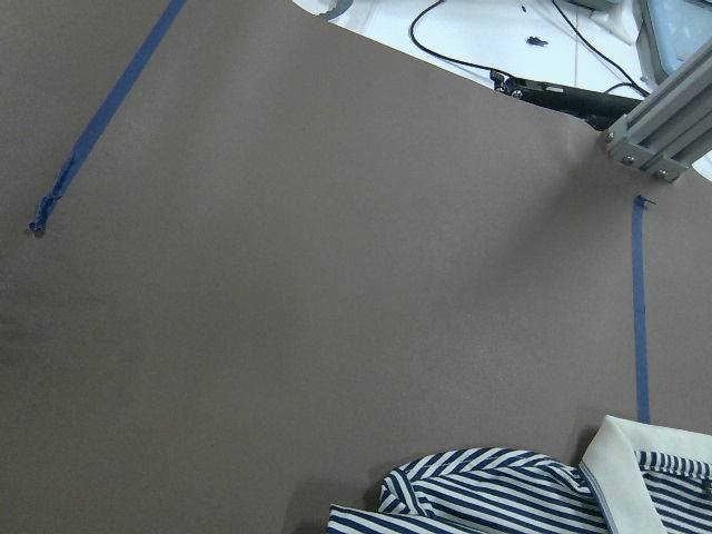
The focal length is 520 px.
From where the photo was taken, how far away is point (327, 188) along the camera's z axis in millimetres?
355

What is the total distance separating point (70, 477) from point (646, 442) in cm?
33.3

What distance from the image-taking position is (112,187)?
31.3 centimetres

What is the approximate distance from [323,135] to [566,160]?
0.207m

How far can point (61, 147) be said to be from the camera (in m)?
0.315

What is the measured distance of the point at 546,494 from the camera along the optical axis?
0.299 metres

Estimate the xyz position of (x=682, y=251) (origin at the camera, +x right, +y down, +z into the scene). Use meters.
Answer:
(0.266, -0.015, 0.421)

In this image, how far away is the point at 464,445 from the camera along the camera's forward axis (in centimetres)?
30.4

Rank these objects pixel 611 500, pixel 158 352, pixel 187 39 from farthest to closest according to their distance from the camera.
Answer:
pixel 187 39, pixel 611 500, pixel 158 352

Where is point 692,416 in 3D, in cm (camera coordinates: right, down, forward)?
(23.2, 10.1, 35.6)

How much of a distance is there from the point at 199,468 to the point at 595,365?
0.857 feet

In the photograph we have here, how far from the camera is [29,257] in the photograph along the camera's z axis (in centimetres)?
28.2

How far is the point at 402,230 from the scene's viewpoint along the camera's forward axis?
35.7cm

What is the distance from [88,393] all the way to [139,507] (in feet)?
0.205

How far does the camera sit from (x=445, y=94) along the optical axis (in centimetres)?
42.5

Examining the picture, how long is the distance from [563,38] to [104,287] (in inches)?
25.99

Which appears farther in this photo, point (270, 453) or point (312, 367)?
point (312, 367)

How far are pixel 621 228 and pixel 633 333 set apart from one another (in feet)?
0.294

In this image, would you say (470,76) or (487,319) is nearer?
(487,319)

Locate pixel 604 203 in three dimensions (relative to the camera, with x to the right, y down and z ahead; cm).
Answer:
(20.2, -5.5, 42.1)

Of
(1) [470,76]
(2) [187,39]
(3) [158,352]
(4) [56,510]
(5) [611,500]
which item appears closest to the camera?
(4) [56,510]

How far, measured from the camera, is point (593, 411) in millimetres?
337

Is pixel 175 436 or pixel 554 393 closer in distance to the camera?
pixel 175 436
